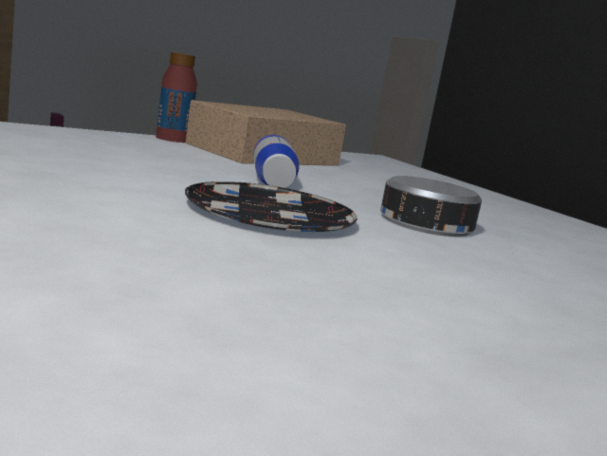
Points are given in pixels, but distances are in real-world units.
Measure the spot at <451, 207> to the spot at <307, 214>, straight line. 120 millimetres
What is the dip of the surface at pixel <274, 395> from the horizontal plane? 0°
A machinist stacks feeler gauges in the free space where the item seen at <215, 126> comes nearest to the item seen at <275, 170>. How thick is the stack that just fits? 41 millimetres
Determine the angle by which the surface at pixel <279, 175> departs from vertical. 0°
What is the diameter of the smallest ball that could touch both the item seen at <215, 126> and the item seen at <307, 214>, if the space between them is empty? 159 millimetres
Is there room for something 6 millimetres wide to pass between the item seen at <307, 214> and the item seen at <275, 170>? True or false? True
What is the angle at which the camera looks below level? 14°
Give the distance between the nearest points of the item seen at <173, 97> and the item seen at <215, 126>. 5 millimetres
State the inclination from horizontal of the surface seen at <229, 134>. 90°
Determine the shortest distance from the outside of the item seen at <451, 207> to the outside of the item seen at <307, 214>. 40 millimetres
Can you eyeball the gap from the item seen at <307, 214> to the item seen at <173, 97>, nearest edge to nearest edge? 264 millimetres
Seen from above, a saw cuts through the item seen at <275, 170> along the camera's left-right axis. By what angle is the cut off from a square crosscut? 8°
